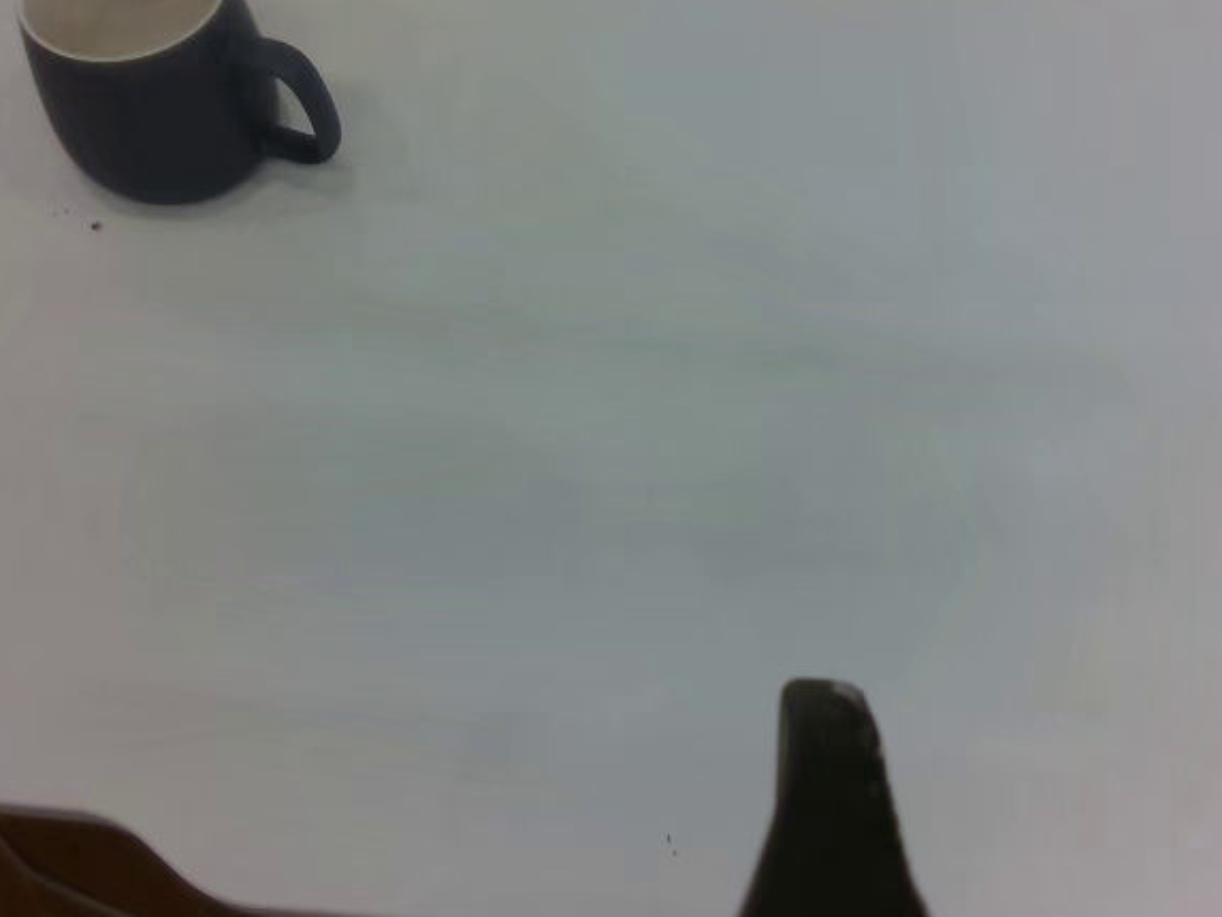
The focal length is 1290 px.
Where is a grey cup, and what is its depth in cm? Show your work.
Pixel: (135, 97)
Edge pixels: (41, 101), (257, 29)
Size in pixels = sqrt((257 - 41)**2 + (101 - 29)**2) = 228 px
Actual size ~ 9.1 cm
Depth = focal length * actual size / size in pixels = 1290 * 9.1 / 228 = 51.5 cm
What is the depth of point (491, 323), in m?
0.551
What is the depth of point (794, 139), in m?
0.603
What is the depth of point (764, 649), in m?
0.484
